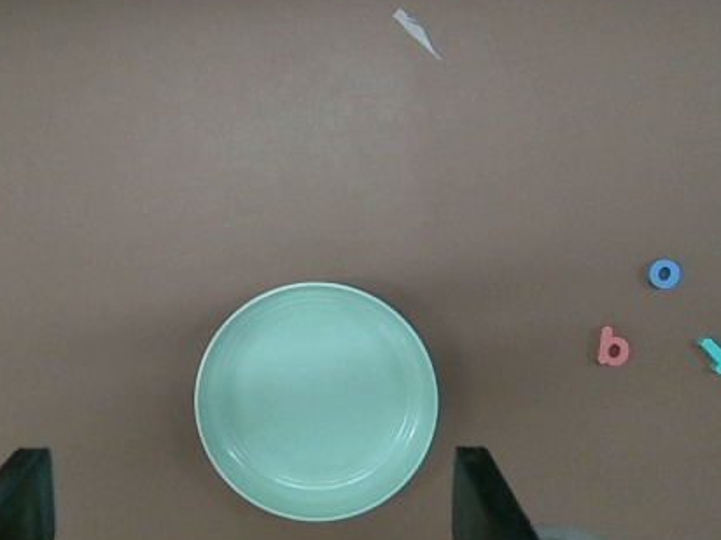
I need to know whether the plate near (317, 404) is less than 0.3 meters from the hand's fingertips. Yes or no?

No

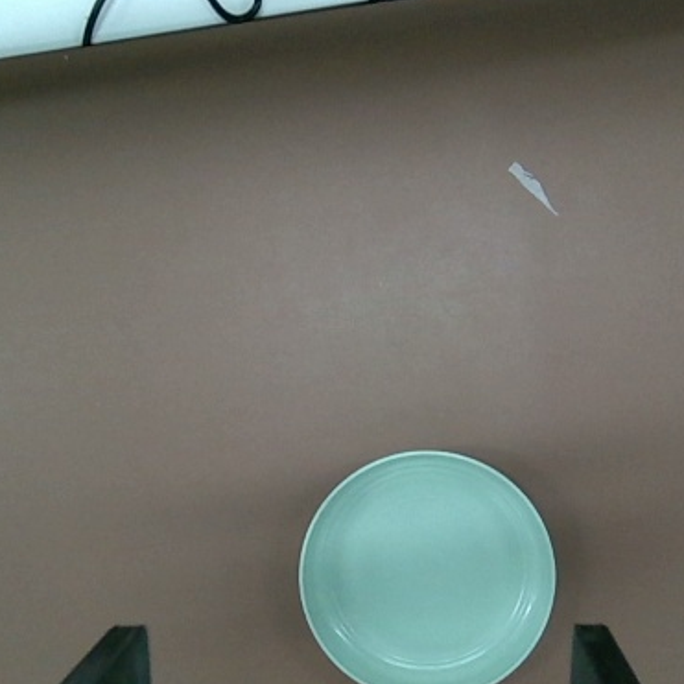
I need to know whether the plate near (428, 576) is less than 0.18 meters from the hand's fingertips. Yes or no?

No

